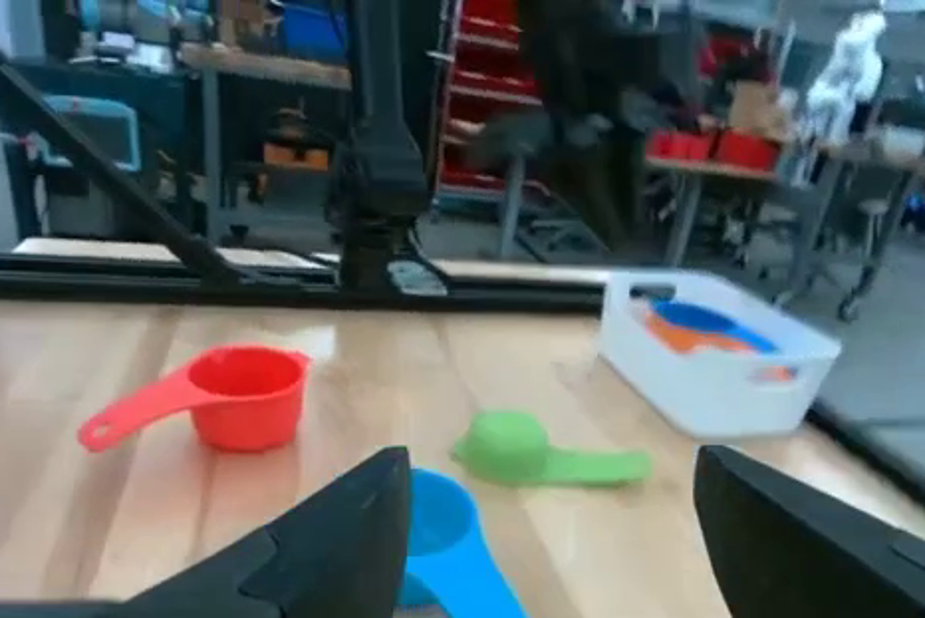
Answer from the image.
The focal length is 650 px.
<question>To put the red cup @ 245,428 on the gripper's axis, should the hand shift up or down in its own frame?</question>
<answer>In gripper coordinates, pointing straight at the red cup @ 245,428 requires the gripper to move down.</answer>
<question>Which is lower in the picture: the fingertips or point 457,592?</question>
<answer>Point 457,592 is lower in the picture.</answer>
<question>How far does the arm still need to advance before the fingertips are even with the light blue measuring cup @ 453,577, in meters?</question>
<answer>Roughly 0.137 meters.</answer>
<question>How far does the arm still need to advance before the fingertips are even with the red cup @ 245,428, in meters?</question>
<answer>Roughly 0.260 meters.</answer>
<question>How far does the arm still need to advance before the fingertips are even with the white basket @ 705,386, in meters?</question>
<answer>Roughly 0.359 meters.</answer>
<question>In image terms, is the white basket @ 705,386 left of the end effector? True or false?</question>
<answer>false</answer>
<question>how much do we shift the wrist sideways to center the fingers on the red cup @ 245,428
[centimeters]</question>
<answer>For the red cup @ 245,428: 16.1 centimeters left.</answer>
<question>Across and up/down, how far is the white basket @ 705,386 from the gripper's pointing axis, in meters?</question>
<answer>The in-plane displacement from the gripper axis to the white basket @ 705,386 amounts to 0.154 meters right and 0.135 meters down.</answer>
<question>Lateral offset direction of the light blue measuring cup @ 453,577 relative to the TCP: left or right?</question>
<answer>It's left for the light blue measuring cup @ 453,577.</answer>
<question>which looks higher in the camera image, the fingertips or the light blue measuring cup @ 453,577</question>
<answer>The fingertips are higher in the camera image.</answer>
